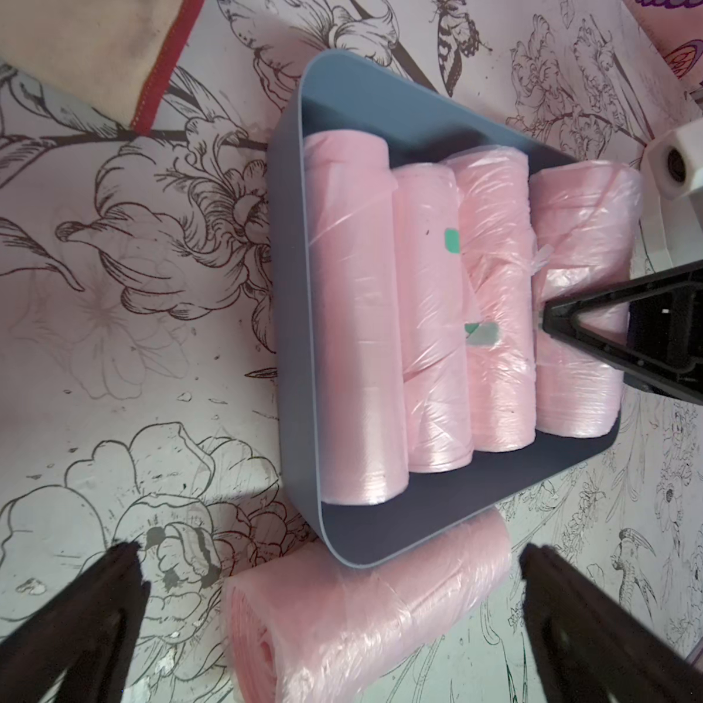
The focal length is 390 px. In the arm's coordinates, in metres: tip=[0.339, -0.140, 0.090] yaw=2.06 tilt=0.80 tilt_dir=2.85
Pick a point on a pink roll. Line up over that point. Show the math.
Pink roll: pixel (324, 623)
Going straight down, the gripper lands at: (221, 490)
Gap right in the image ≈ 0.021 m
Gap up in the image ≈ -0.035 m
Image right, in the arm's axes = (cos(yaw), sin(yaw)) = (cos(2.06), sin(2.06)) = (-0.470, 0.883)
Image up, in the arm's axes = (-sin(yaw), cos(yaw)) = (-0.883, -0.470)
Move = gap right × image right + gap up × image up = 0.021 × (-0.470, 0.883) + (-0.035) × (-0.883, -0.470) = (0.021, 0.035) m
Goal = tip + move = (0.339, -0.140) + (0.021, 0.035) = (0.360, -0.105) m
Distance to move = √(0.021² + 0.035²) = 0.041 m
Lined up already (within 0.02 m)? 0.041 ≥ 0.02, so no
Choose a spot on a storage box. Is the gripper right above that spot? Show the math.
Storage box: pixel (348, 96)
Going straight down, the gripper lands at: (221, 490)
Gap right in the image ≈ 0.040 m
Gap up in the image ≈ 0.154 m
Image right, in the arm's axes = (cos(yaw), sin(yaw)) = (cos(2.06), sin(2.06)) = (-0.470, 0.883)
Image up, in the arm's axes = (-sin(yaw), cos(yaw)) = (-0.883, -0.470)
Move = gap right × image right + gap up × image up = 0.040 × (-0.470, 0.883) + 0.154 × (-0.883, -0.470) = (-0.155, -0.037) m
Goal = tip + move = (0.339, -0.140) + (-0.155, -0.037) = (0.184, -0.177) m
Distance to move = √((-0.155)² + (-0.037)²) = 0.159 m
Lined up (within 0.02 m)? 0.159 ≥ 0.02, so no
